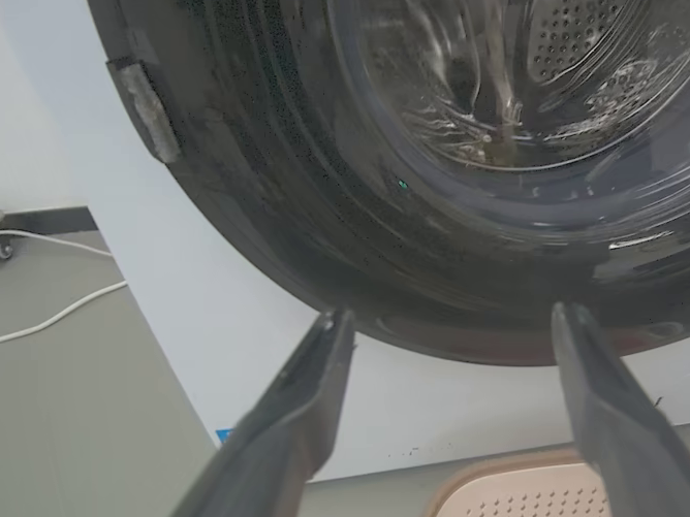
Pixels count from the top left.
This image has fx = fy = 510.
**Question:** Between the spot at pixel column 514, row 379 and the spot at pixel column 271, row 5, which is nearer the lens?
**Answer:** The spot at pixel column 271, row 5.

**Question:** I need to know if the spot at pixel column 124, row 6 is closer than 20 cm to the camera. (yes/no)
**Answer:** No.

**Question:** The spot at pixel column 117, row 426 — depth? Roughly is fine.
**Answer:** 71 cm.

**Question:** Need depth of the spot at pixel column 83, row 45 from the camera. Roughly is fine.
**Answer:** 27 cm.

